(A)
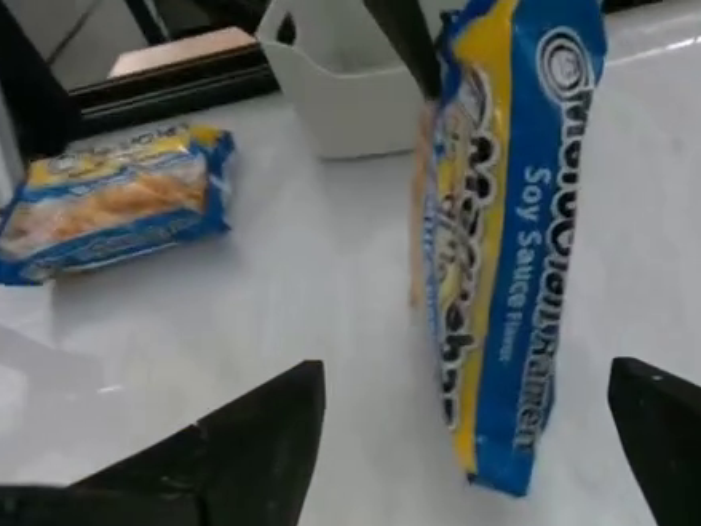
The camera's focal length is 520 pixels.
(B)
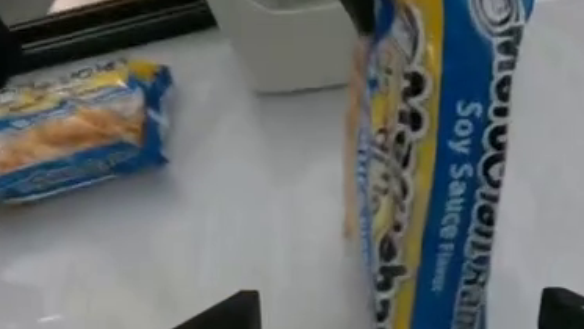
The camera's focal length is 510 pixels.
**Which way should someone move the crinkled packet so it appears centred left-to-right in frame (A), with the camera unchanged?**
right

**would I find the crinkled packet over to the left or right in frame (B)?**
left

